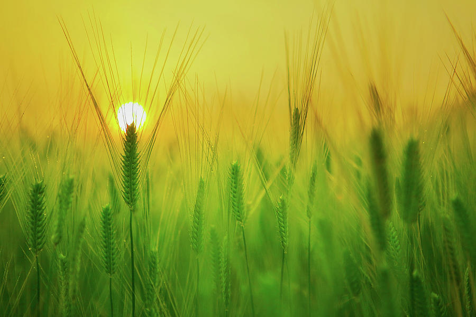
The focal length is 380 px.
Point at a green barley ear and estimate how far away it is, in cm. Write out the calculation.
Location: (381, 173)
Edges: (374, 128), (386, 217)
Apparent size = √((386 - 374)² + (217 - 128)²) = 90 px
Physical size ≈ 6.3 cm
Depth = focal length × physical size / apparent size = 380 × 6.3 / 90 = 26.6 cm
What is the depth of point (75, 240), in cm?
32.5
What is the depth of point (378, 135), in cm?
26.6
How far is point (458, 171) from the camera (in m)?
0.388
